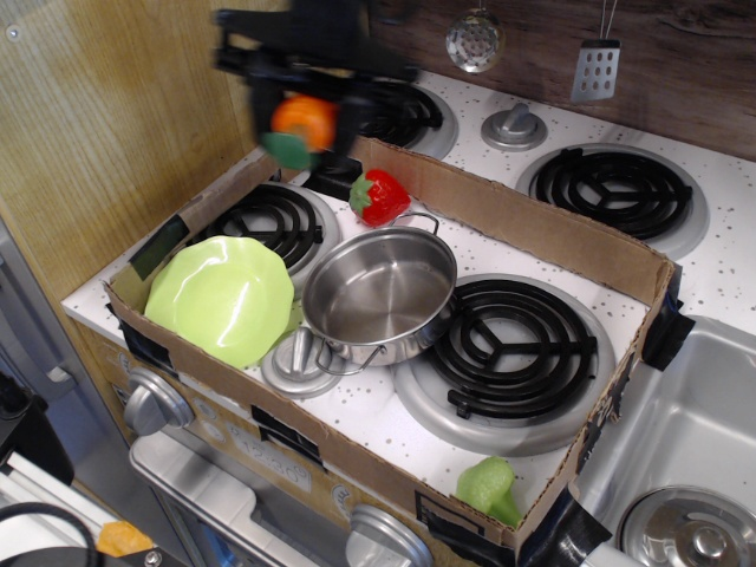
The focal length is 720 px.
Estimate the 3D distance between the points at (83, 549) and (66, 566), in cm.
0.8
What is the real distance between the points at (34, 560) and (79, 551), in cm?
1.7
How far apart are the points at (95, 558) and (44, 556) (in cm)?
2.0
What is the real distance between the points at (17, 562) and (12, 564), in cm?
0.2
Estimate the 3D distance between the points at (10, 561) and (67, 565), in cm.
2.3
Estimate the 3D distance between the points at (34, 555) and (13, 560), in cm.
0.8
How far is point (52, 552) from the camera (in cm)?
27.2
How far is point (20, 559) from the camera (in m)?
0.271
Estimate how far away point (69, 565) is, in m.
0.268
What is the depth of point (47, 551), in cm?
27.3
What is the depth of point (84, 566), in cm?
26.8
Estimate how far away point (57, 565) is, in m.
0.269
